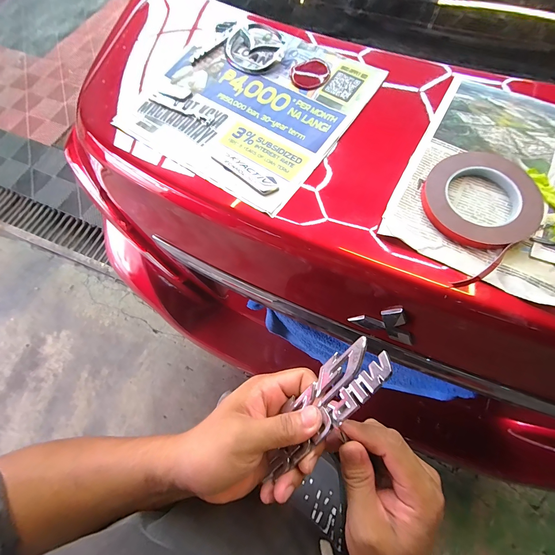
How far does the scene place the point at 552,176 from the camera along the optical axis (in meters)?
0.34

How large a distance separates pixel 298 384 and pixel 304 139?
0.32m

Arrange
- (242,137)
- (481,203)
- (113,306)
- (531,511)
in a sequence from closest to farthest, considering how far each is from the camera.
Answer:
(481,203)
(242,137)
(531,511)
(113,306)

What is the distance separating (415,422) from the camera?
2.198ft

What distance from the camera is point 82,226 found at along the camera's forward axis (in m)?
1.84

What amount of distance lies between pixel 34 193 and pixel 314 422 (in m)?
2.59

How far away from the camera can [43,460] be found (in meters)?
0.27

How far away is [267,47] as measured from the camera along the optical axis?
0.45 meters

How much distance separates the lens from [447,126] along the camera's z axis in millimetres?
370

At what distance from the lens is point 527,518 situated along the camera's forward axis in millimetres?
1111

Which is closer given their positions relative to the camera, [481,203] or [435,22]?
[481,203]

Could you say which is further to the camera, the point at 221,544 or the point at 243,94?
the point at 243,94

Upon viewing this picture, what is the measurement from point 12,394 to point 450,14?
6.940ft

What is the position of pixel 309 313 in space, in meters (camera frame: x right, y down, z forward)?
(0.081, 0.089, 0.699)

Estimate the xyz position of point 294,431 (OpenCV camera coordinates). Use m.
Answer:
(0.013, 0.115, 0.209)

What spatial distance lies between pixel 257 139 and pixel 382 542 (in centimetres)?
44.1

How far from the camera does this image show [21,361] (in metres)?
1.50

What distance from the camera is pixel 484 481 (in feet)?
3.80

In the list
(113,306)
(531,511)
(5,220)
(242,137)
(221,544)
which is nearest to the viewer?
(221,544)

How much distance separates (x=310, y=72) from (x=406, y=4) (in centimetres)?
17.3

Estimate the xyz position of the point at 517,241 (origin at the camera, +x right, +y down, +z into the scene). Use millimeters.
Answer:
(256, -38, 300)

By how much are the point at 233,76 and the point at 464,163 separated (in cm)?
36.0
